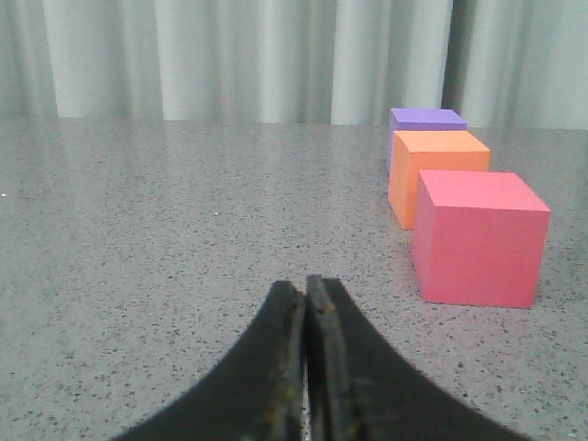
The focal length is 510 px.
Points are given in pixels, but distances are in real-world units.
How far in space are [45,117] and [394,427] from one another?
29.66 inches

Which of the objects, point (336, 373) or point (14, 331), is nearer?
point (336, 373)

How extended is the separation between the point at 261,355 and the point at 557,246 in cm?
33.9

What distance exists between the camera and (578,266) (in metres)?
0.338

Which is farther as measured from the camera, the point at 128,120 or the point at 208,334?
the point at 128,120

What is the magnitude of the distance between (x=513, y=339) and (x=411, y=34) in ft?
1.642

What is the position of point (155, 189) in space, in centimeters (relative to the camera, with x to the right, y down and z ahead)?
(-12.4, -2.8, 46.2)

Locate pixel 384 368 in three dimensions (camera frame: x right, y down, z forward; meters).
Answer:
(0.014, 0.023, 0.080)

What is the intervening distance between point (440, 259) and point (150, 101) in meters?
0.550

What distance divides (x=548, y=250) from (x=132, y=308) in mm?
276

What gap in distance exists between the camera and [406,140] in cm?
38.8

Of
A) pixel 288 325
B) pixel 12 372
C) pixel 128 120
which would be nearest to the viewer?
pixel 288 325

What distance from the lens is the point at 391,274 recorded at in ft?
1.069

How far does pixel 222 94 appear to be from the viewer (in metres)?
0.716

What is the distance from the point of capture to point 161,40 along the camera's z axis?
661 millimetres

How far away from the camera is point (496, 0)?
0.628 m

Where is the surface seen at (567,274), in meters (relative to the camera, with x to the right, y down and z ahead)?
(0.174, 0.034, 0.328)

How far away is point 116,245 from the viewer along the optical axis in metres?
0.360

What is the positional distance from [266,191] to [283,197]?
2.1 centimetres

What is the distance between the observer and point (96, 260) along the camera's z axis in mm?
339

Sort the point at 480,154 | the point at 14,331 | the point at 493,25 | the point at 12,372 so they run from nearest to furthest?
the point at 12,372, the point at 14,331, the point at 480,154, the point at 493,25

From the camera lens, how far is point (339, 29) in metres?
0.651
